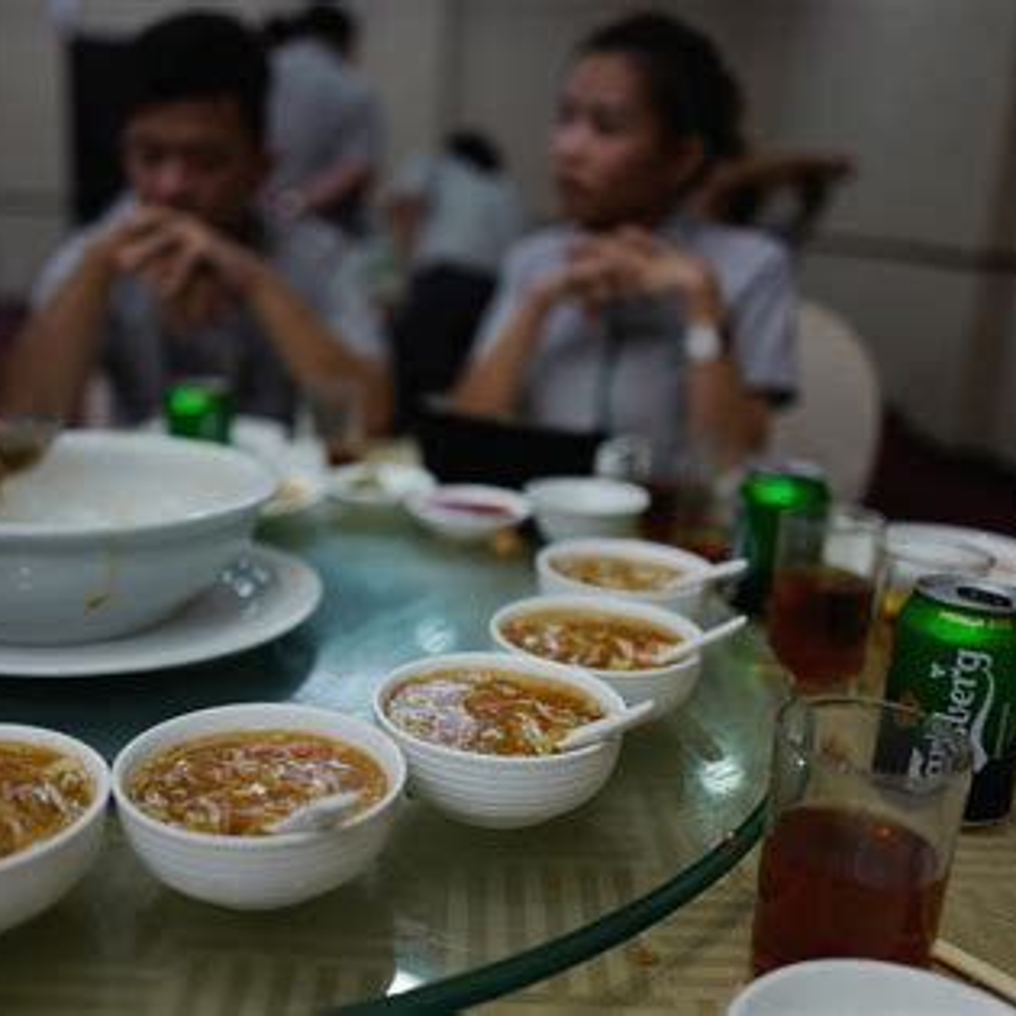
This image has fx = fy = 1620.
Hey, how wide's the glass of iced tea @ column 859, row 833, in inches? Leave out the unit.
3.2
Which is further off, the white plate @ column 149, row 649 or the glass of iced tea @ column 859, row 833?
white plate
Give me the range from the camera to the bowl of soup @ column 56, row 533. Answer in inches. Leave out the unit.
32.1
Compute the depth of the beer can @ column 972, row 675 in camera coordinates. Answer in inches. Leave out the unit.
31.7
